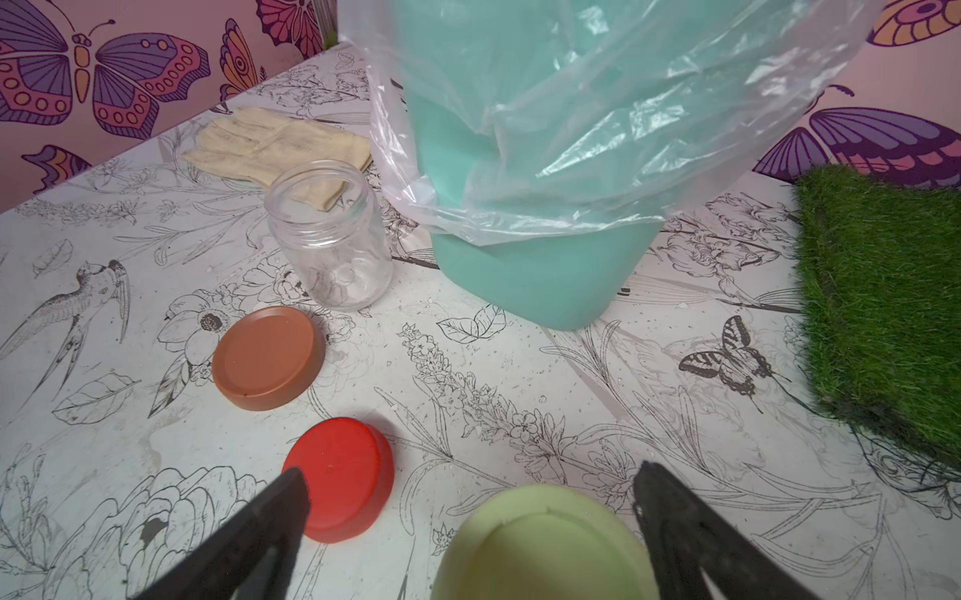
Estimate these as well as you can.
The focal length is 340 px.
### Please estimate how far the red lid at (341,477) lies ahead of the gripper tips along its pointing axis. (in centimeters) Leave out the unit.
8.3

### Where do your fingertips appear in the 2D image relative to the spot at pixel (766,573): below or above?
above

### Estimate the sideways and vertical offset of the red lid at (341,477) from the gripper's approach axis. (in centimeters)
8.6 left; 10.9 down

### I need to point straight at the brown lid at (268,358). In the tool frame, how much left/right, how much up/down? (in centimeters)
16.9 left; 7.9 down

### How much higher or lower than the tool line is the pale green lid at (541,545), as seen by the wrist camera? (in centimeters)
3.9 down

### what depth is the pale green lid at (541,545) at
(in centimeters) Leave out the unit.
11.8

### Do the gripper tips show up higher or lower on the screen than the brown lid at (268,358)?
lower

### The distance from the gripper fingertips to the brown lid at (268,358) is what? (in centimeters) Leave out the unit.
24.7

